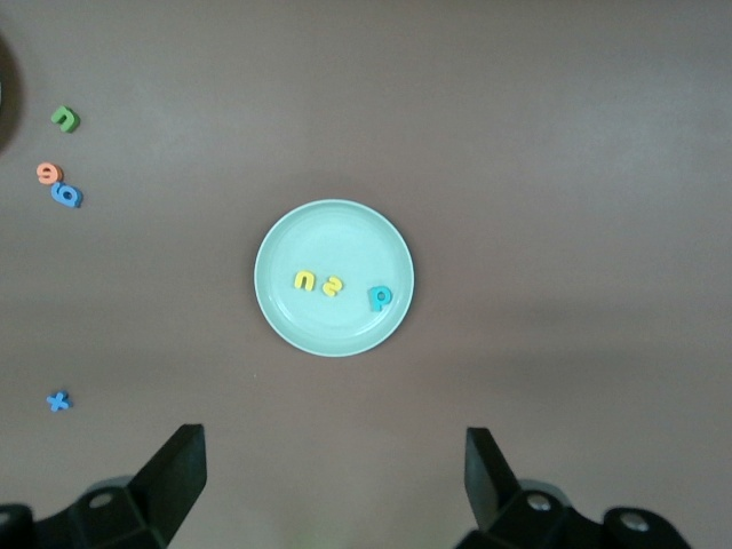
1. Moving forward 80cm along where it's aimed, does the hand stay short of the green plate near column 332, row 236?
no
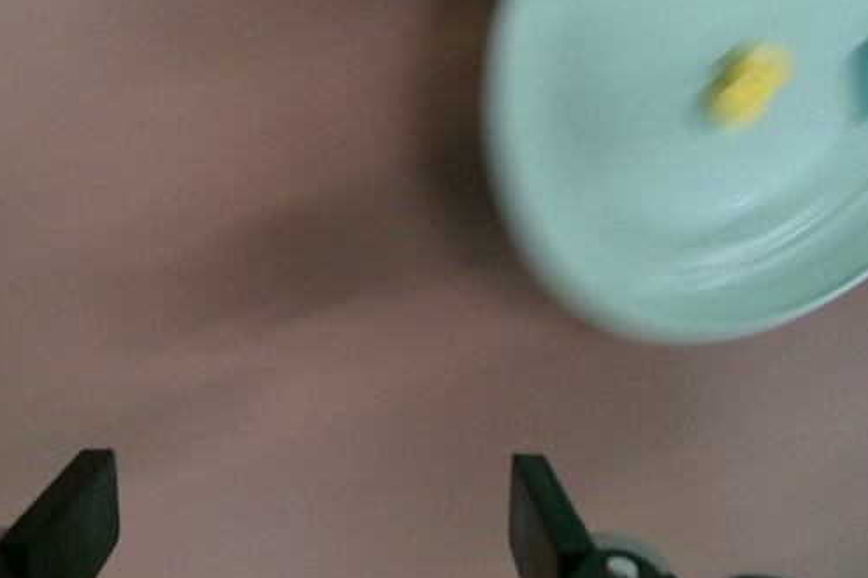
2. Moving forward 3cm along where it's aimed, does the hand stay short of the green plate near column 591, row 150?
yes
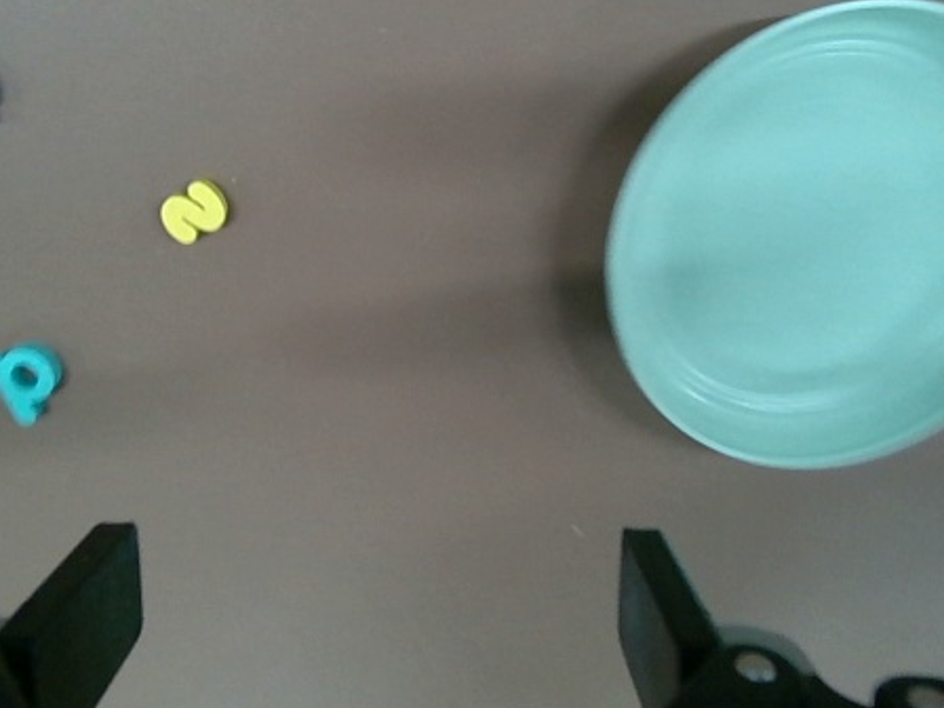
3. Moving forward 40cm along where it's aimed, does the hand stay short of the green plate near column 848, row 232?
no
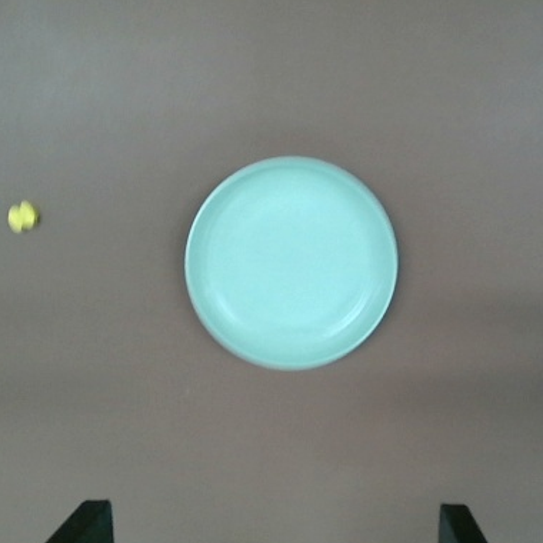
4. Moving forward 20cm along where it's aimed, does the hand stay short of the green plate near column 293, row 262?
yes
